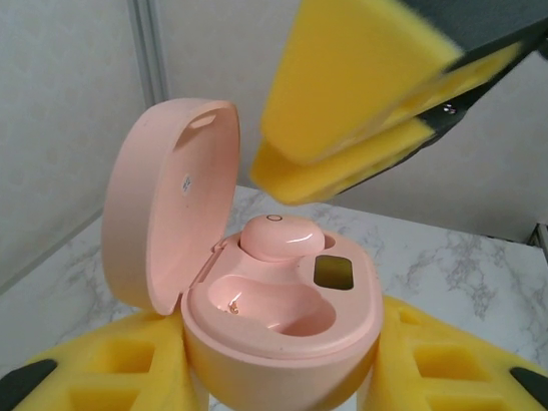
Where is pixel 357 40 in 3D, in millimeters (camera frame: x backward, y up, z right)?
(-73, 31, 16)

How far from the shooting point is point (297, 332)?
0.249 ft

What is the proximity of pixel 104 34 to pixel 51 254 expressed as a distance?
0.36 metres

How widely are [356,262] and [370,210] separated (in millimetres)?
700

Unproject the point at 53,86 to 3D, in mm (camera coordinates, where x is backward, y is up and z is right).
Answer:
(-572, 174, -323)

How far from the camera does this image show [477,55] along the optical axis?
0.07m

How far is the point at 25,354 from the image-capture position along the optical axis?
17.76 inches

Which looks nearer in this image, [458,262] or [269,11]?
[458,262]

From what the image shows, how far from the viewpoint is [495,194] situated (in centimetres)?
66.6

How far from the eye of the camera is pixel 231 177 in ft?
0.37

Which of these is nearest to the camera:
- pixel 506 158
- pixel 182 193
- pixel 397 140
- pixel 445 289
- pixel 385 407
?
pixel 385 407

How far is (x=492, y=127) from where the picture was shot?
60.9 cm

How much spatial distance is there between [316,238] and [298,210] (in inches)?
23.57

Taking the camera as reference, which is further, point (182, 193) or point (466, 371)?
point (182, 193)

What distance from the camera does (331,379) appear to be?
0.06 m

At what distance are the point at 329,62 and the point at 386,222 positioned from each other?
0.62m

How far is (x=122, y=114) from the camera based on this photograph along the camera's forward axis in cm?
73.0
